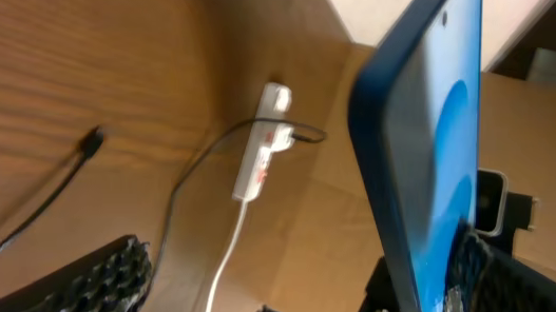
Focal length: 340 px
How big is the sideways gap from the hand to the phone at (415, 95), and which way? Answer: right by 2.3 centimetres
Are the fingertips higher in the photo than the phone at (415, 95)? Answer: no
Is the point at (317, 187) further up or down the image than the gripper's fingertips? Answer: up
